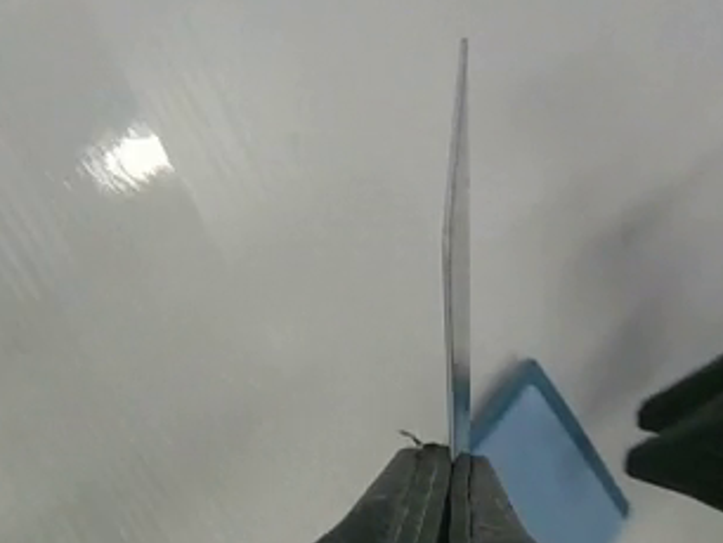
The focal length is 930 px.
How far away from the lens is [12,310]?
0.299 m

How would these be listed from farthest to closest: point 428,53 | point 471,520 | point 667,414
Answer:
point 428,53 > point 667,414 > point 471,520

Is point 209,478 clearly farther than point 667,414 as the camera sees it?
No

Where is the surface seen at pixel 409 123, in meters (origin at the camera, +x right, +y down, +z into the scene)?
(0.022, -0.064, 0.412)

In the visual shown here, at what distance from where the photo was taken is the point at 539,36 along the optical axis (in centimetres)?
47.7

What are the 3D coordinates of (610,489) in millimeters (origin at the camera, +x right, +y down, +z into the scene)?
(124, 108, 439)

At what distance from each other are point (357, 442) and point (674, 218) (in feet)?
0.879

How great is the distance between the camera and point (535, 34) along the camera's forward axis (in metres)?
0.476

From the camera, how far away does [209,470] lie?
32.7 centimetres

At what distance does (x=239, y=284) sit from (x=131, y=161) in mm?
56

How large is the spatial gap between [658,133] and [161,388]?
0.343 metres

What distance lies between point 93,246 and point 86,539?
9.5cm

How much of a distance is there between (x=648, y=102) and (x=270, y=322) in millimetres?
296

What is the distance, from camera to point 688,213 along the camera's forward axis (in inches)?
21.32

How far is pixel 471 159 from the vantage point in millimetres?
429

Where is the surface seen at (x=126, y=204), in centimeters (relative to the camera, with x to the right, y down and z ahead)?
(-7.9, -2.2, 32.7)

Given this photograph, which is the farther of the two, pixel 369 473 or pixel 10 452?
pixel 369 473

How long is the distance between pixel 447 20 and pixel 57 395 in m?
0.249

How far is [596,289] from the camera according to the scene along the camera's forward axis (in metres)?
0.472

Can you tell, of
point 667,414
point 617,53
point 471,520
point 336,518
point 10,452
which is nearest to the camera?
point 471,520

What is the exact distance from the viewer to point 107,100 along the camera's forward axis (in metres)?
0.330

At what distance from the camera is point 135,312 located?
1.056 ft

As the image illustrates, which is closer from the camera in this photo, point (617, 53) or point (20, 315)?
point (20, 315)
